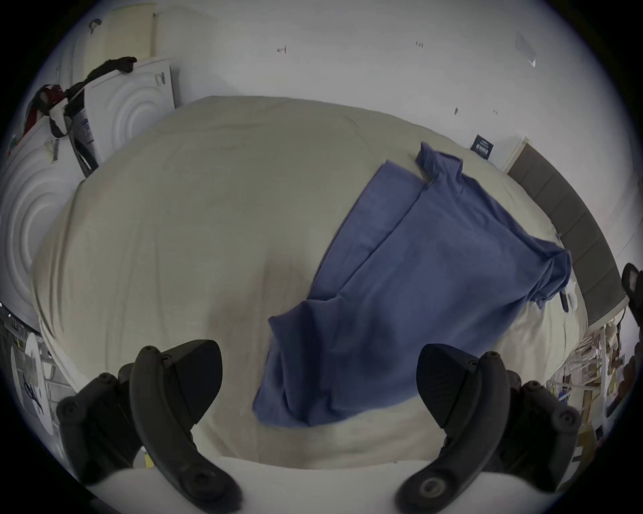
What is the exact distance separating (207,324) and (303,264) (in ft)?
0.363

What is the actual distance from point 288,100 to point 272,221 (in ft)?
2.464

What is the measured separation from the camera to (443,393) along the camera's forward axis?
0.179ft

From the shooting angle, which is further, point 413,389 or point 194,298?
point 194,298

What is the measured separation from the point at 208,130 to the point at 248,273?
17.40 inches

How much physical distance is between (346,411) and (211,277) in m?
0.174

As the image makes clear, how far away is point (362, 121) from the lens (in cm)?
53.1

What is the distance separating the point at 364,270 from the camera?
0.192m

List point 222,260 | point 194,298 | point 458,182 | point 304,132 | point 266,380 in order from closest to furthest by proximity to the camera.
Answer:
point 266,380 → point 194,298 → point 222,260 → point 458,182 → point 304,132

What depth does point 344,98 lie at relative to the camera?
2.415ft

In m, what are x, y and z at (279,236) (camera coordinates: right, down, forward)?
(-0.048, -0.024, 0.207)

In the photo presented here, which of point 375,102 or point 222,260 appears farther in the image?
point 375,102

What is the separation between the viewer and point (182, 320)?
0.139 metres

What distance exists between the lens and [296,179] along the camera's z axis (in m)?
0.270

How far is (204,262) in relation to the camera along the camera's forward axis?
176mm

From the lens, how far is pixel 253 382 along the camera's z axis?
0.125m

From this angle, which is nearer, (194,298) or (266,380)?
(266,380)

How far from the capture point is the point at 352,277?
7.38 inches

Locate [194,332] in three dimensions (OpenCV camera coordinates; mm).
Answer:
(-114, 67, 137)

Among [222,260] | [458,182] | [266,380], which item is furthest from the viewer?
[458,182]

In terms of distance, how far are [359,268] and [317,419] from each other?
0.148 m

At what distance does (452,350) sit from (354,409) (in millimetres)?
101

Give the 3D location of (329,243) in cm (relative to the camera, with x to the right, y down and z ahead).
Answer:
(0.8, -1.6, 21.2)
